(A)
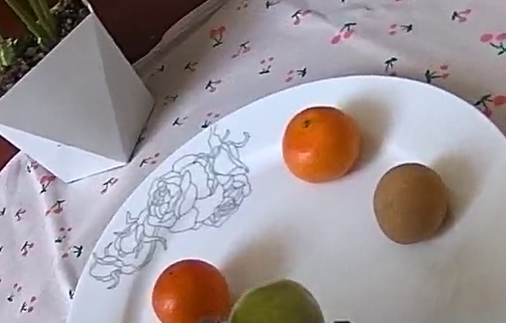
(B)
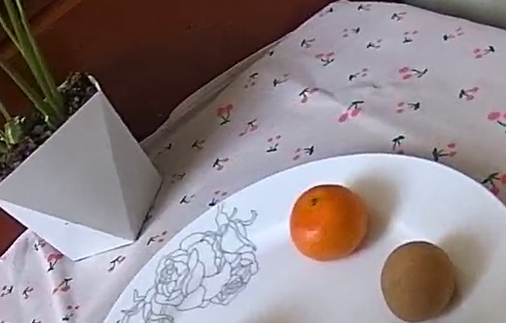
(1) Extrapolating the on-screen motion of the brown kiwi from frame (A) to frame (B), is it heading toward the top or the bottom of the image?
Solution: The bottom
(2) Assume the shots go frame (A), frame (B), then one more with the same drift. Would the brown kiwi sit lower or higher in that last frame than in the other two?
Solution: Lower
